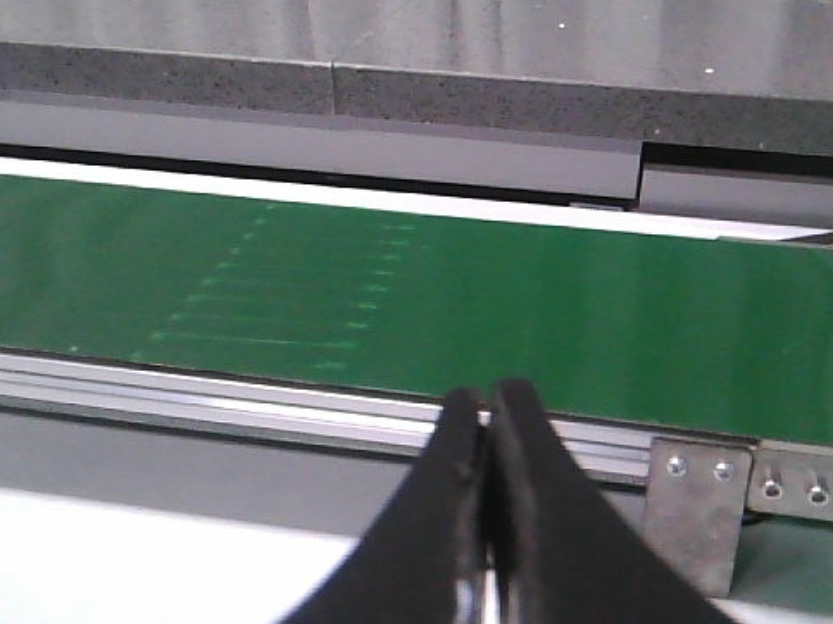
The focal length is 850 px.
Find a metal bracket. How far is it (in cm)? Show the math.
Pixel: (699, 478)
Edge pixels: (645, 507), (741, 522)
Size in the image = √((741 − 645)² + (522 − 507)²) = 97 px
Real size ≈ 3.3 cm
Distance from the camera = focal length × real size / size in the image = 850 × 3.3 / 97 = 28.9 cm
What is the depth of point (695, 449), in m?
0.292
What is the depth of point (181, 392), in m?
0.320
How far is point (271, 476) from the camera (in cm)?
36.8
